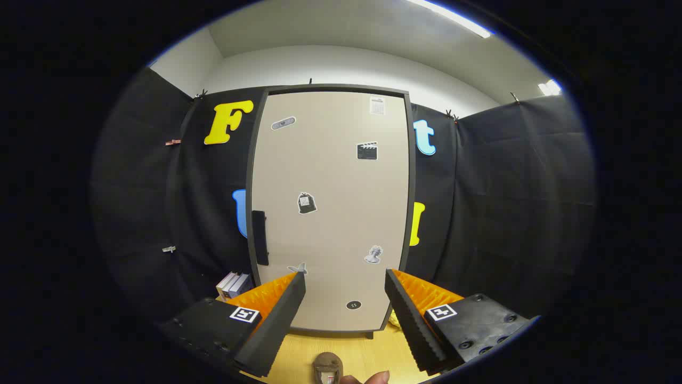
Operator: What distance is there between the surface at column 284, row 257 and the surface at column 328, row 269 (m)? A rough figure will do.
Robot: about 0.10 m
Operator: Estimate how far from the lens the surface at column 351, row 202 is. (Unit: m) A rough figure will do.
Robot: about 0.35 m
Operator: Report the depth value at the surface at column 313, row 136. (Unit: m) A rough figure will do.
Robot: about 0.34 m
